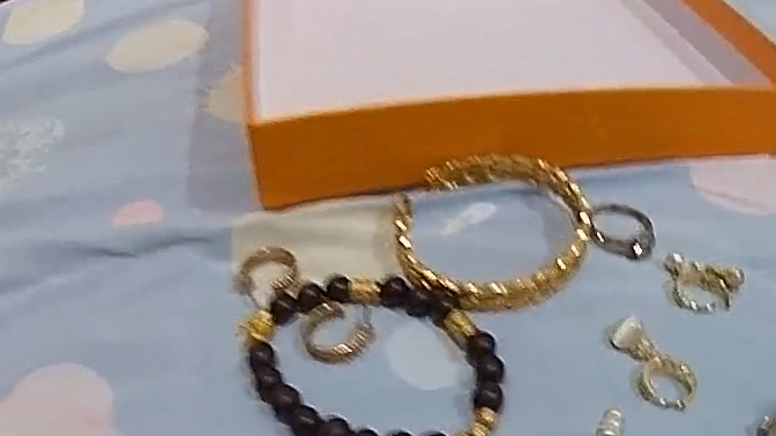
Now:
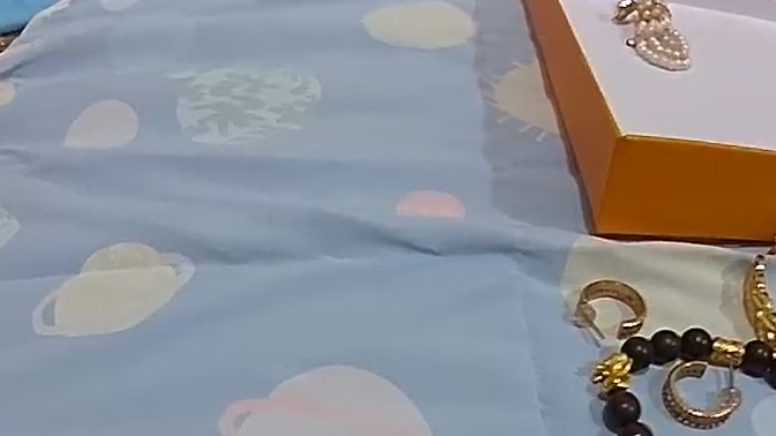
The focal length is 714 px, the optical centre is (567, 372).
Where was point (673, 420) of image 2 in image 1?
[311, 360]
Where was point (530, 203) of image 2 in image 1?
[215, 193]
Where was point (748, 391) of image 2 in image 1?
[384, 323]
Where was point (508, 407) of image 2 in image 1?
[172, 373]
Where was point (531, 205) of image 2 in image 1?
[216, 195]
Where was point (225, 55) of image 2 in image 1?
out of view
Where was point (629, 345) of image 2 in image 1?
[275, 302]
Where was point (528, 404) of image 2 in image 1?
[188, 367]
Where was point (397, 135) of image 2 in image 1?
[117, 157]
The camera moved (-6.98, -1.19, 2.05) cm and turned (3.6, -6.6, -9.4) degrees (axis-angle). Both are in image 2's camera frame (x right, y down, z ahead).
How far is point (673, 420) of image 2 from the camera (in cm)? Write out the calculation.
Match in image 1: (311, 360)
Lens distortion: too large to triangulate
Depth ≈ 16.1 cm
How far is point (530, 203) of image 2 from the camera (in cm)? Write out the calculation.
Match in image 1: (215, 193)
Lens distortion: too large to triangulate
Depth ≈ 20.1 cm
